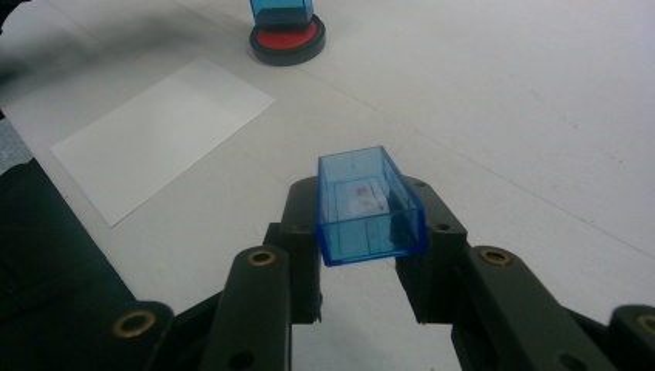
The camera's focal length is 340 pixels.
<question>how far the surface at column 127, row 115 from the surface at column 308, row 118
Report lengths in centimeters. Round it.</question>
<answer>About 15 cm.</answer>
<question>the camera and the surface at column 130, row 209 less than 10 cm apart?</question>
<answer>no</answer>
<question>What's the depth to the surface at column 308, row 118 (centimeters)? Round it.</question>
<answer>Roughly 26 cm.</answer>
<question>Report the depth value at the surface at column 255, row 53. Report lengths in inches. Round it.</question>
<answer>12 in from the camera.</answer>
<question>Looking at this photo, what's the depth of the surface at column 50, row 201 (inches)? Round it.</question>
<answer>Its depth is about 9 in.</answer>
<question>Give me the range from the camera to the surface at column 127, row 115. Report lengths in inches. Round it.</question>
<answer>Around 11 in.</answer>
